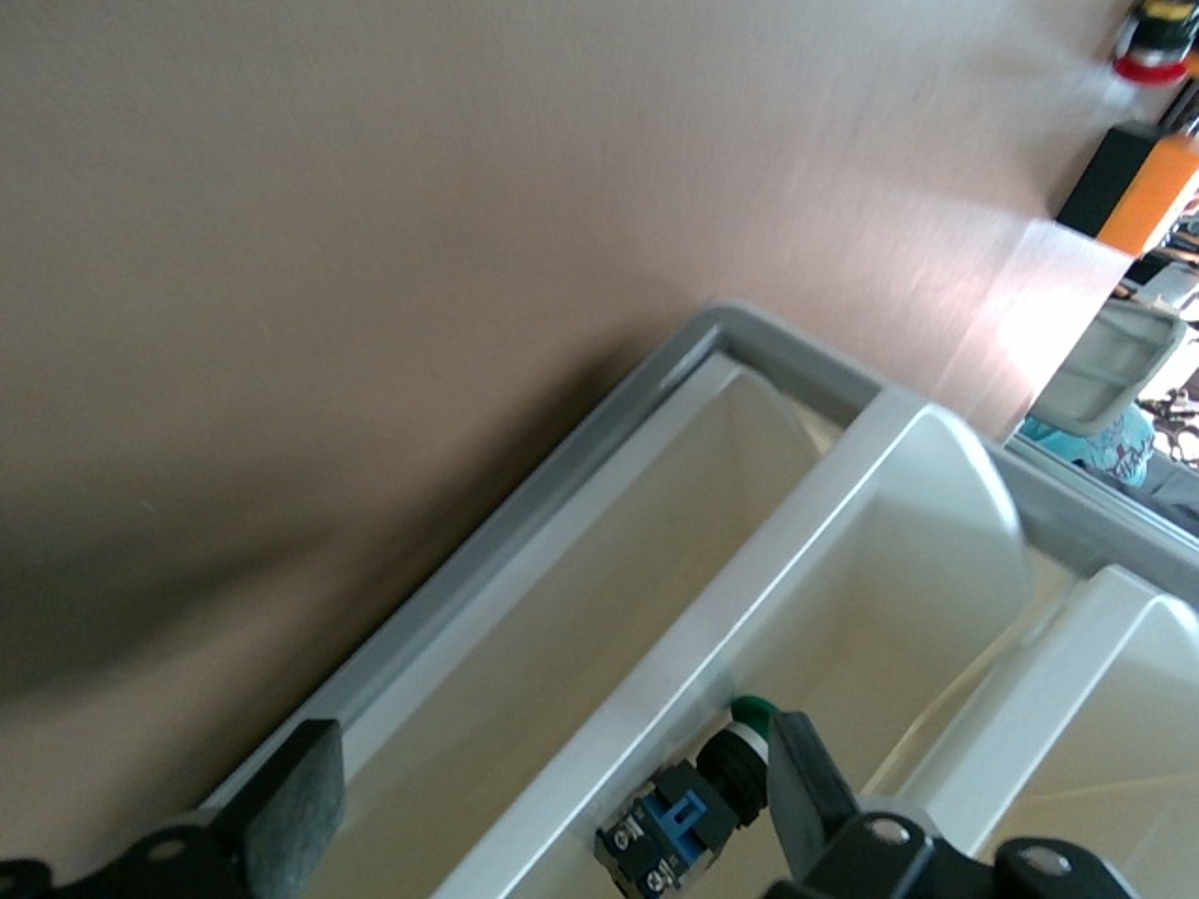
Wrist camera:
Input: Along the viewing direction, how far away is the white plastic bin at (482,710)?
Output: 0.231 m
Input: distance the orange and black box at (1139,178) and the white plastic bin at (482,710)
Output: 0.625 m
